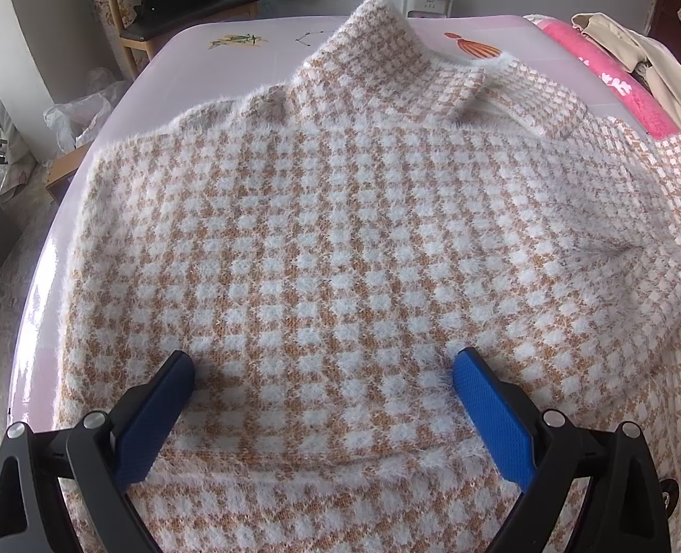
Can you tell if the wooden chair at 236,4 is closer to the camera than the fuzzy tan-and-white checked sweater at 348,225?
no
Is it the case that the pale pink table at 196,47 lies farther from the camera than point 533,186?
yes
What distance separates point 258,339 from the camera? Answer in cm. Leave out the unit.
11.5
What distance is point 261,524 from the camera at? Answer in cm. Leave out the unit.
8.4
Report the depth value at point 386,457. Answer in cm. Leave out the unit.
9.5
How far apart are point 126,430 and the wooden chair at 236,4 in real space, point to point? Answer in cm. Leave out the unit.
108.1
